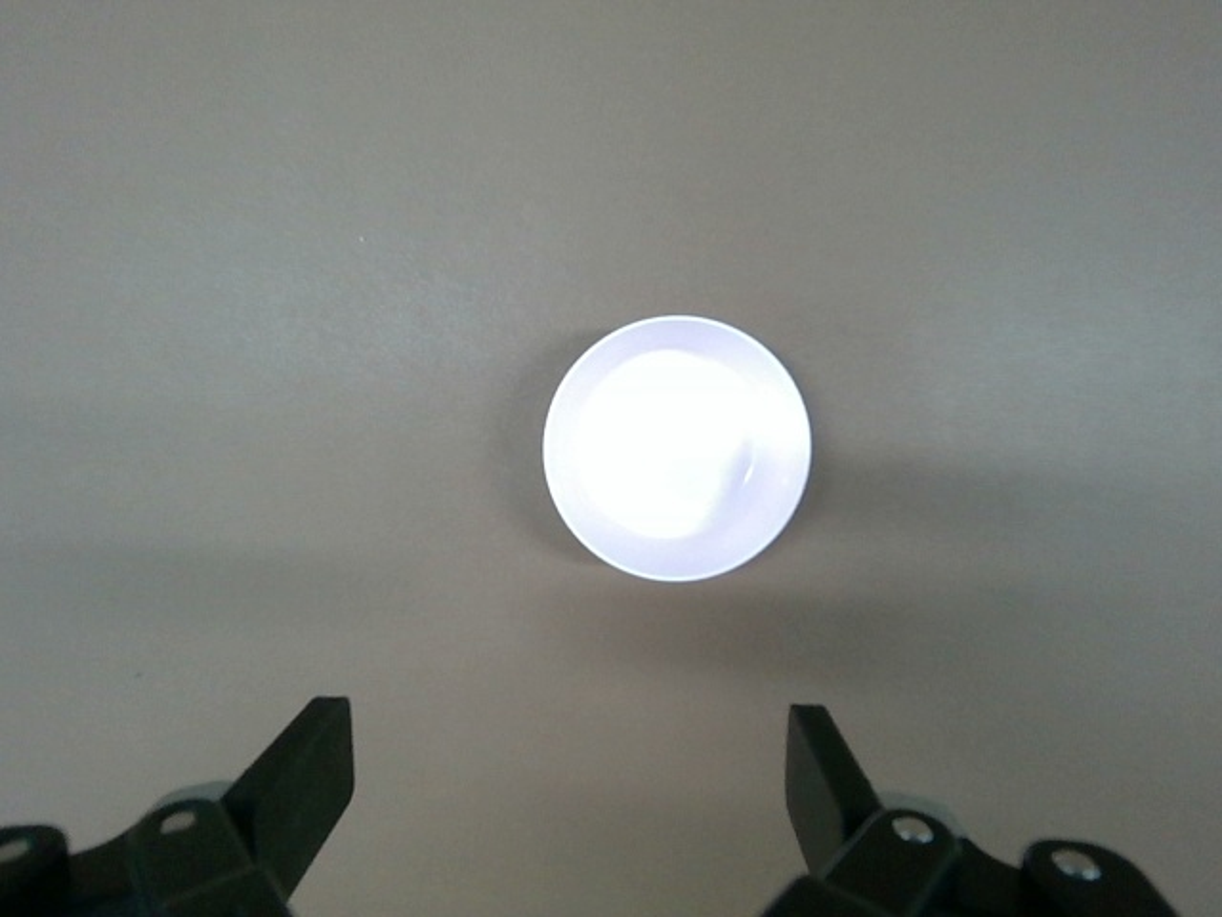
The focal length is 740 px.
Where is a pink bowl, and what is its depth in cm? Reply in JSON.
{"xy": [678, 449], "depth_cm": 37.7}
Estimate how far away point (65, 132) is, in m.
0.363
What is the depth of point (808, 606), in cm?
38.8
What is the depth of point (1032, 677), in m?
0.390
